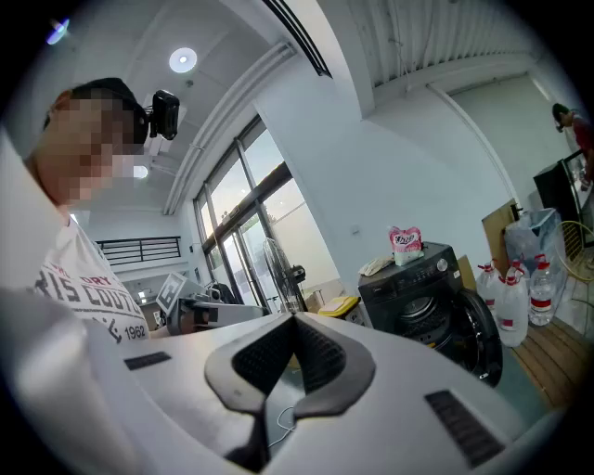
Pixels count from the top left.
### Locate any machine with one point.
column 419, row 287

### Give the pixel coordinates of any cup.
Not found.

